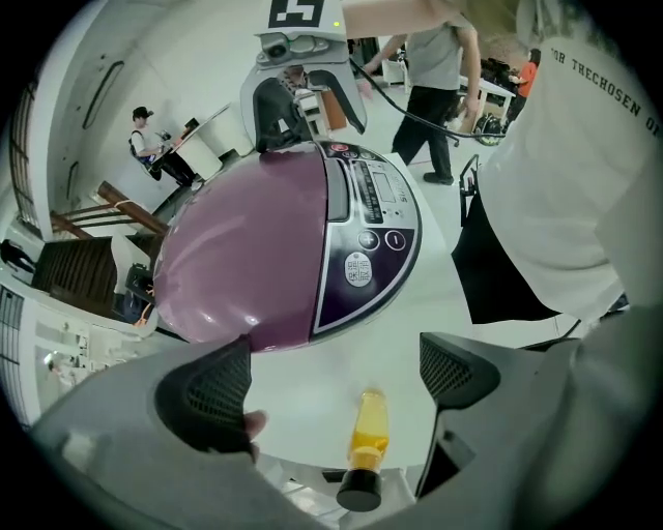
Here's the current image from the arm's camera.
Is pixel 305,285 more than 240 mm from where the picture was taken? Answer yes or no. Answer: no
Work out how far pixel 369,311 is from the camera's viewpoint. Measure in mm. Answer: roughly 92 mm
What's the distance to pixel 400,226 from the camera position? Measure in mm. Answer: roughly 111 mm
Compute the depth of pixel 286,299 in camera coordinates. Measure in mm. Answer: roughly 93 mm
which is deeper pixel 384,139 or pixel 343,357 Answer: pixel 384,139
